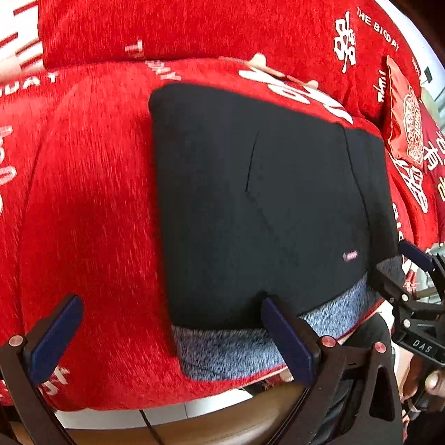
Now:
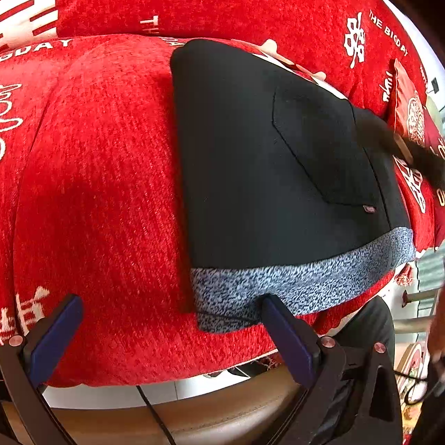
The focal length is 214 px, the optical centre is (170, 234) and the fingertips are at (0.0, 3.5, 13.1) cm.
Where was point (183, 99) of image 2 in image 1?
[162, 155]
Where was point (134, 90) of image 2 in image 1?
[117, 138]
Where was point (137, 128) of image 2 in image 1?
[120, 185]
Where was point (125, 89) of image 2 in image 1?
[109, 136]
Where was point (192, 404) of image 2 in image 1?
[190, 424]
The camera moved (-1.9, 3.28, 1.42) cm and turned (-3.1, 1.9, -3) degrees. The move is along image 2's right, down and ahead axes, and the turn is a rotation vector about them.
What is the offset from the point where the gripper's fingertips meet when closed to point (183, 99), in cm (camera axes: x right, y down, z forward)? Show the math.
Same point in image 1: (162, 155)
Lens distortion: too large to triangulate
Depth ≈ 13.8 cm
Right of the camera ≈ 0.9 cm
Down from the camera ≈ -10.1 cm
Offset = (right, down, depth) - fingertips = (0.9, -10.1, 13.8) - (0.0, 3.5, 13.1) = (0.9, -13.6, 0.7) cm
If I closed now, would that point be between the fingertips? no
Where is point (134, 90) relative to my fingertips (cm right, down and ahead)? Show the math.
Same point in image 1: (117, 138)
Lens distortion: too large to triangulate
Depth ≈ 18.0 cm
Right of the camera ≈ -3.7 cm
Down from the camera ≈ -14.6 cm
Offset = (right, down, depth) - fingertips = (-3.7, -14.6, 18.0) - (0.0, 3.5, 13.1) = (-3.7, -18.1, 4.9) cm
If I closed now, would that point be between the fingertips? no
